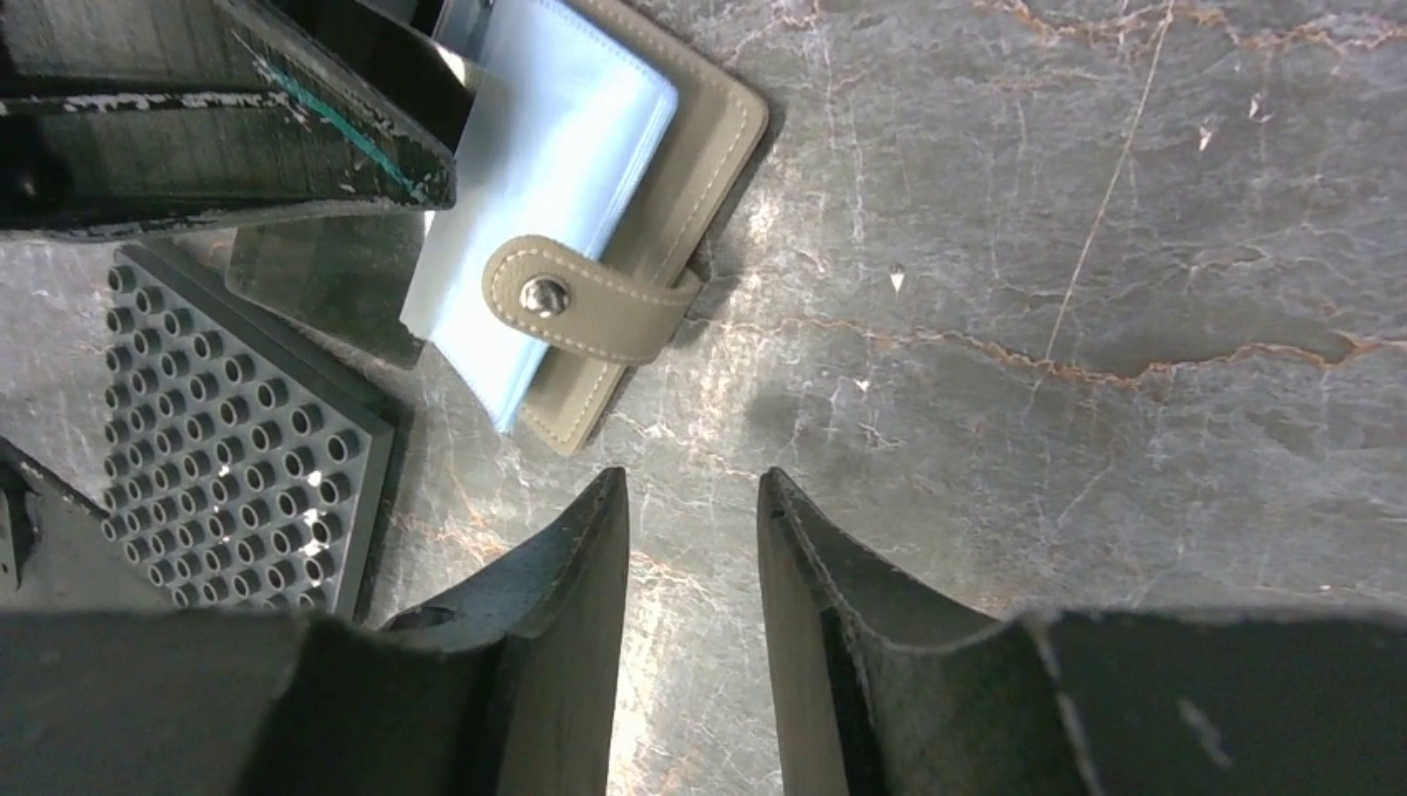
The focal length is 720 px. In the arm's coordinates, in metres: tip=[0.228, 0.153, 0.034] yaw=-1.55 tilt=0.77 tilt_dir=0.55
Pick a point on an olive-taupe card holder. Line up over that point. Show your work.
Olive-taupe card holder: at (632, 291)
Where the gripper would land: (747, 442)
Error right in the image ~ -0.015 m
Error up in the image ~ 0.038 m
Image right, in the arm's axes = (cos(yaw), sin(yaw)) = (cos(-1.55), sin(-1.55)) = (0.021, -1.000)
Image up, in the arm's axes = (-sin(yaw), cos(yaw)) = (1.000, 0.021)
Move = error right * image right + error up * image up = -0.015 * (0.021, -1.000) + 0.038 * (1.000, 0.021) = (0.038, 0.016) m
Target = tip + move = (0.228, 0.153) + (0.038, 0.016) = (0.266, 0.169) m
Distance to move = sqrt(0.038**2 + 0.016**2) = 0.041 m
Lined up before the move (within 0.02 m)? 0.041 >= 0.02, so no
